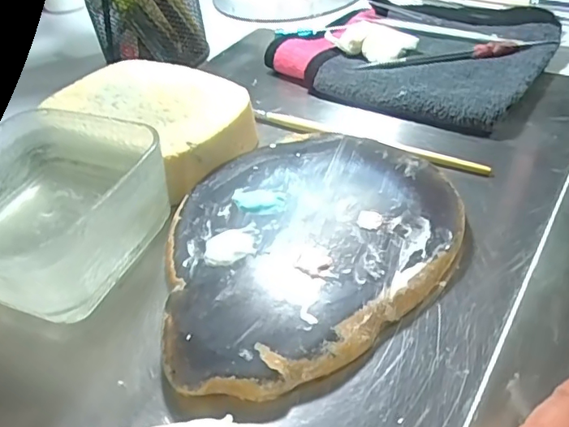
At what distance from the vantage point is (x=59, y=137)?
0.274m

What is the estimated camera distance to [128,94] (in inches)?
12.40

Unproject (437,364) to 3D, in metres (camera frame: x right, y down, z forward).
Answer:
(0.056, 0.055, 0.192)

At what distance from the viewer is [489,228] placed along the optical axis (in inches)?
9.51

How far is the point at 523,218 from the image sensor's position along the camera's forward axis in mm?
245

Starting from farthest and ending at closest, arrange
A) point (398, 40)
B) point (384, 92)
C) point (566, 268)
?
1. point (398, 40)
2. point (384, 92)
3. point (566, 268)

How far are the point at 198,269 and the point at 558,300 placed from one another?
149 mm

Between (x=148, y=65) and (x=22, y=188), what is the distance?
0.121 meters

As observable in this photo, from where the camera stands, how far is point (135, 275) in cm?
24.6

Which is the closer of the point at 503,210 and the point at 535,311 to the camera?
the point at 535,311

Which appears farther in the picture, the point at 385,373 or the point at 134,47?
the point at 134,47

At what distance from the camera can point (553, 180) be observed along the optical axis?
261mm

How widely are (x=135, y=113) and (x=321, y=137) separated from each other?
4.16 inches

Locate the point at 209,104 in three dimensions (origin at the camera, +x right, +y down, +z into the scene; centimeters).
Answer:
(-4.2, -6.1, 29.3)

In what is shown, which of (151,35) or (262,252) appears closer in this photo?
(262,252)

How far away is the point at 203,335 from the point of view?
0.656 feet

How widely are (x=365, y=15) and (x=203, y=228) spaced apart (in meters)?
0.252

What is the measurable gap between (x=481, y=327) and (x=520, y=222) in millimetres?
66

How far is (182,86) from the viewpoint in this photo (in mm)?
311

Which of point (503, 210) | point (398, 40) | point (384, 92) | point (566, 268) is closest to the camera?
point (566, 268)

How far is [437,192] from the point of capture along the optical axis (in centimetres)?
24.8

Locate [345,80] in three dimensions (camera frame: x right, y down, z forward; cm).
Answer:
(3.8, -8.4, 33.3)

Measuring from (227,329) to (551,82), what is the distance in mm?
264
